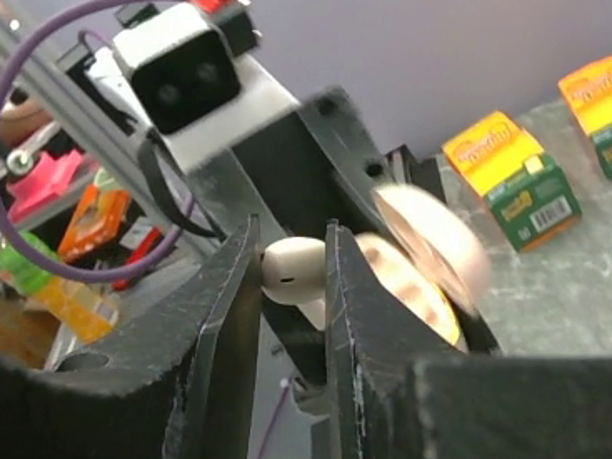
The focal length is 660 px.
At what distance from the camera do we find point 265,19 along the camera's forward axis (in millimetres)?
722

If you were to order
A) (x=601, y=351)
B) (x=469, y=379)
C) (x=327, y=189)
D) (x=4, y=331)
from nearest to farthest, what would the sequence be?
(x=469, y=379)
(x=327, y=189)
(x=601, y=351)
(x=4, y=331)

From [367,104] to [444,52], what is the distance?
0.362 ft

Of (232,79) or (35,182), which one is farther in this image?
(35,182)

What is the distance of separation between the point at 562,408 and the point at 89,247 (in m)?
1.054

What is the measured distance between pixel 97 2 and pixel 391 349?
27.6 centimetres

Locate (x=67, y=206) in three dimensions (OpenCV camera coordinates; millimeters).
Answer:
(-480, -49, 1330)

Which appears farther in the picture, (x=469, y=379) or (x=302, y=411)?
(x=302, y=411)

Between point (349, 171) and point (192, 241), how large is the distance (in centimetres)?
63.0

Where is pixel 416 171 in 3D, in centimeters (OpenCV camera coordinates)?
(13.6, -7.3, 80.4)

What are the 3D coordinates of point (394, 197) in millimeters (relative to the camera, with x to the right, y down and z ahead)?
(28, -10, 207)

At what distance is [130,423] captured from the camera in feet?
0.160

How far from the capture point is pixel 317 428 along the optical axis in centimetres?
60.9

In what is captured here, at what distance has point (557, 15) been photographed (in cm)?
70.3

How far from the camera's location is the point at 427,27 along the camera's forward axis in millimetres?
720

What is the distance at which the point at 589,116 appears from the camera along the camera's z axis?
61.3 cm

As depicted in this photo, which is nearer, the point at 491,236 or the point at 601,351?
the point at 601,351

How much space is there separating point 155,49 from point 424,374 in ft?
0.770

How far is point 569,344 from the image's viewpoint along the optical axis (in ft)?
1.722

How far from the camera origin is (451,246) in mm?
182

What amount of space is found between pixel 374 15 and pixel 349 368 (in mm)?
689

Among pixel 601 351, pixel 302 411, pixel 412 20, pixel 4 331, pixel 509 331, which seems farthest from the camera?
pixel 4 331

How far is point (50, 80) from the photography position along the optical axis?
737 mm
